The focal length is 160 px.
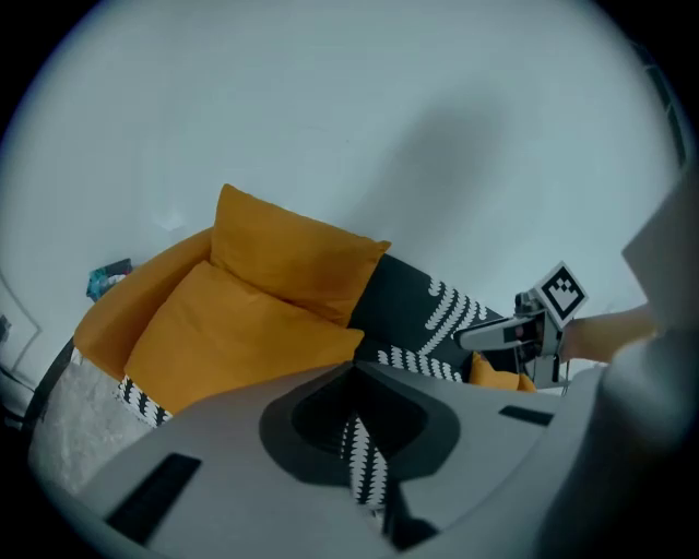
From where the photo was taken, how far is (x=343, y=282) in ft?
1.363

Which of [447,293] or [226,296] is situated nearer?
[226,296]

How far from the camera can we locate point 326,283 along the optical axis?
40.9 cm

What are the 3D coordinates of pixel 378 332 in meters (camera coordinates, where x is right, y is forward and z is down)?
(0.108, 0.610, 0.200)

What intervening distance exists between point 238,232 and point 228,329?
0.862ft

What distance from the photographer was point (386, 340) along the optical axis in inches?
24.43

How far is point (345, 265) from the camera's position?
39.8 centimetres

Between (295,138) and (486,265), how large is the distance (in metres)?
0.780

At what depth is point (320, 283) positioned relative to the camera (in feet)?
1.334

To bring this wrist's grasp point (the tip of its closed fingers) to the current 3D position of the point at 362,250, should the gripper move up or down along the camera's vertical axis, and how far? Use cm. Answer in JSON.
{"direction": "up", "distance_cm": 12.6}

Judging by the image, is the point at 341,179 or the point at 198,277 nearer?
the point at 198,277

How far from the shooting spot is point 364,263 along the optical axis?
406 millimetres

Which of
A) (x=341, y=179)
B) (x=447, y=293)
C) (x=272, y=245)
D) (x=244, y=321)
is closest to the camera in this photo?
(x=244, y=321)

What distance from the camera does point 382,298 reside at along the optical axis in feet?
1.811

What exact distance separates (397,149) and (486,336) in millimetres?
489

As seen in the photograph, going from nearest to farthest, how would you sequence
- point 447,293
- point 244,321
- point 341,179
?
point 244,321 → point 341,179 → point 447,293

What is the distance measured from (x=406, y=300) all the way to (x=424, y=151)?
46.8 centimetres

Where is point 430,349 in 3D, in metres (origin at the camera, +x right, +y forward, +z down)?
(0.335, 0.615, 0.290)

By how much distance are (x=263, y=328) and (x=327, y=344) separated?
143mm

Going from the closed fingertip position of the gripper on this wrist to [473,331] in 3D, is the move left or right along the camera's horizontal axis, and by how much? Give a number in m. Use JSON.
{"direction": "right", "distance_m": 0.155}

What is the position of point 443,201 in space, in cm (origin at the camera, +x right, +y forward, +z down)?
(28.2, 42.8, -23.8)

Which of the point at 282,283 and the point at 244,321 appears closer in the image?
the point at 244,321

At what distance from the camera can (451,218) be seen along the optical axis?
0.451 metres

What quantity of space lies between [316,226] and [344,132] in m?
0.297

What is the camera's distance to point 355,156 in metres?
0.411

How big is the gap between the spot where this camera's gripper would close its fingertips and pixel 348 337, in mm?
290

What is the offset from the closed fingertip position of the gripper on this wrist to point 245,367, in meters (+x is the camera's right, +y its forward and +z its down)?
(-0.203, 0.144, 0.108)
